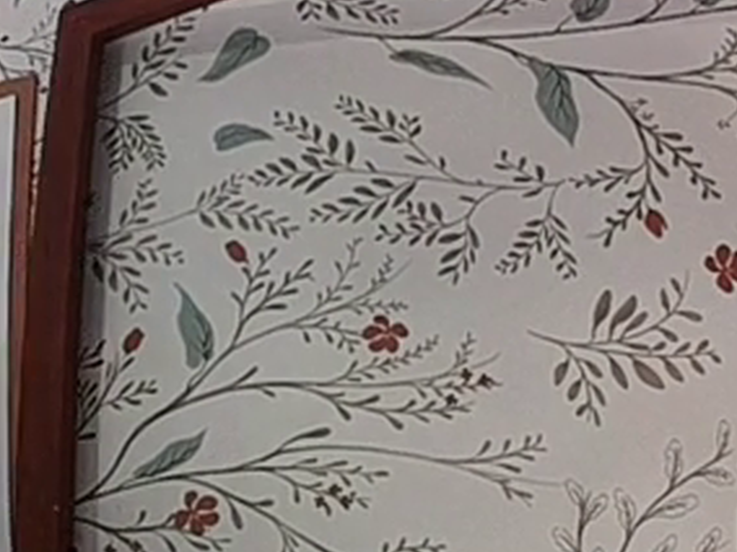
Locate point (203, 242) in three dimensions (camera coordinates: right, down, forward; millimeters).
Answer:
(-61, -13, 327)

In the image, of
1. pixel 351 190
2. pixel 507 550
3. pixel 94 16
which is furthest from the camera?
pixel 94 16

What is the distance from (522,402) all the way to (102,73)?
0.218 metres

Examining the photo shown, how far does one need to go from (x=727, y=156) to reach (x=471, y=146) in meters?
0.100

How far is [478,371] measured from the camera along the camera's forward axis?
30.2cm

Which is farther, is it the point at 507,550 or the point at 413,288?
the point at 413,288

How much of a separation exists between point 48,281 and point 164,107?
0.086 metres

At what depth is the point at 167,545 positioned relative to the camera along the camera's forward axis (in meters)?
0.291

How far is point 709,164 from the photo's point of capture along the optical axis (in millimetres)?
320

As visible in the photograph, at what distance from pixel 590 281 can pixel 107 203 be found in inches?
7.30

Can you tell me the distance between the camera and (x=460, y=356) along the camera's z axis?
0.999 ft

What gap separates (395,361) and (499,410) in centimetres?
4.0

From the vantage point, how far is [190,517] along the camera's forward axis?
0.964 ft

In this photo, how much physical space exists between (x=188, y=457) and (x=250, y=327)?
51mm

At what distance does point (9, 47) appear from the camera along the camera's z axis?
0.368 m

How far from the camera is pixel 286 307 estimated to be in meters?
0.316

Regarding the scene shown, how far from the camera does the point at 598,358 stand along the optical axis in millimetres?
300

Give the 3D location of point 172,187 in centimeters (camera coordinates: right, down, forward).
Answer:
(-7.5, -3.5, 33.6)

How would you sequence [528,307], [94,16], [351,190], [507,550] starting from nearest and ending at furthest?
[507,550] → [528,307] → [351,190] → [94,16]

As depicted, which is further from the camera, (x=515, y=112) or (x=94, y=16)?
(x=94, y=16)

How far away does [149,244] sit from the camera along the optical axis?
329 millimetres

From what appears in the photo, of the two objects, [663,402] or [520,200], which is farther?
[520,200]

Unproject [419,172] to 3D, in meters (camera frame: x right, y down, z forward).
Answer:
(0.019, -0.039, 0.328)
